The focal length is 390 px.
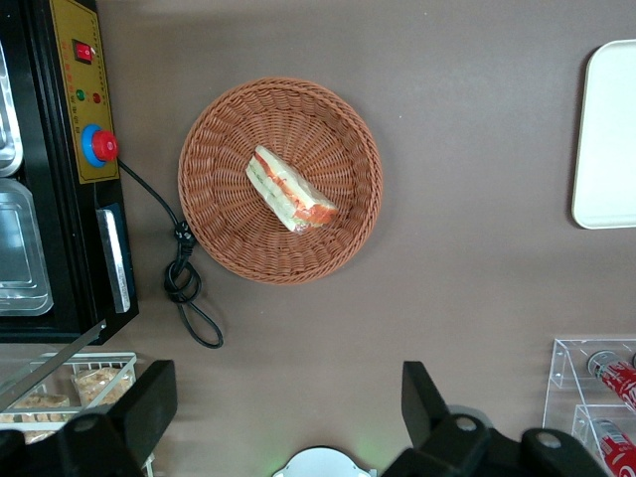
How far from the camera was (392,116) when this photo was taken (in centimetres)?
57.1

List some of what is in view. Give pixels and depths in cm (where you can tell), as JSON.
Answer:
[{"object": "coiled black cable", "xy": [184, 283]}, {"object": "basket", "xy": [214, 149], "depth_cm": 57.4}, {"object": "sandwich", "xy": [291, 190], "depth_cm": 50.0}]

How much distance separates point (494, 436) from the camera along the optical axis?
4.13 inches

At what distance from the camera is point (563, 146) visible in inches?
22.54

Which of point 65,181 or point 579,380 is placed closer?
point 65,181

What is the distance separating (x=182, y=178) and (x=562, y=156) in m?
0.565

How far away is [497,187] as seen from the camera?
59.1cm

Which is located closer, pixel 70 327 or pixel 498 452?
pixel 498 452

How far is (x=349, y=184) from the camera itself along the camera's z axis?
0.583 metres

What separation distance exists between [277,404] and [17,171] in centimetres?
53.9

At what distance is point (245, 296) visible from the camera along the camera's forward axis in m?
0.651

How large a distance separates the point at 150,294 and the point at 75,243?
0.181 meters

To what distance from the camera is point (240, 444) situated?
728mm

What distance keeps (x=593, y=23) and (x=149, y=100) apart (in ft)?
2.113

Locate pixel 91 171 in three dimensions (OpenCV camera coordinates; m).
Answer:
(-0.309, -0.098, 0.518)

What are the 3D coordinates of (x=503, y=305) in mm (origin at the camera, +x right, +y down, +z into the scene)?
(304, 103, 638)

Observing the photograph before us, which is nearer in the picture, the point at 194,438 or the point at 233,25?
the point at 233,25

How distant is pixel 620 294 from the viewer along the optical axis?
0.626m
